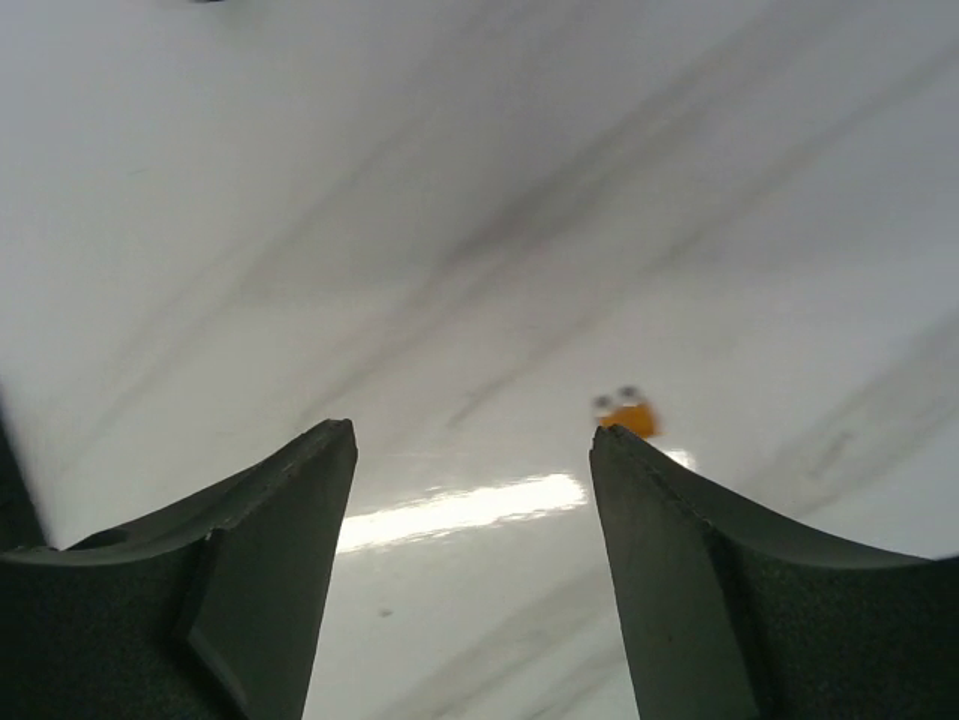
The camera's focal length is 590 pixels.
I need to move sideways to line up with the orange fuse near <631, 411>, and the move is 0.058 meters right.
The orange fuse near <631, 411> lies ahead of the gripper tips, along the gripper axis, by 0.039 meters.
